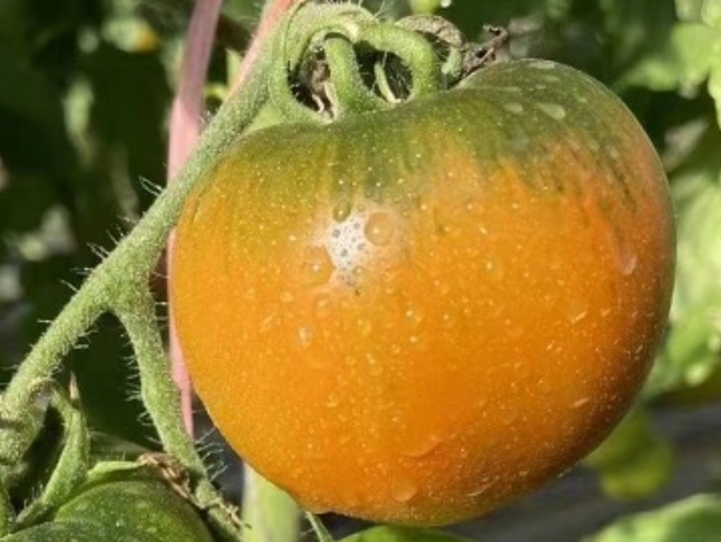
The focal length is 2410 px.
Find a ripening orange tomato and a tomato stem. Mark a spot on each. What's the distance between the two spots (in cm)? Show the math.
Ripening orange tomato: at (427, 295), depth: about 32.6 cm
Tomato stem: at (133, 246), depth: about 35.7 cm
Difference across the image: about 4.3 cm
Depth difference = 35.7 - 32.6 = 3.1 cm
Distance = sqrt(difference across the image^2 + depth difference^2) = sqrt(4.3^2 + 3.1^2) = 5.3 cm
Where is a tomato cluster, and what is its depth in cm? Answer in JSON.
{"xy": [345, 401], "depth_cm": 33.4}
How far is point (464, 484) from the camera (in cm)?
34.4
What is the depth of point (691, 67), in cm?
59.0
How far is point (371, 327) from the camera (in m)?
0.329
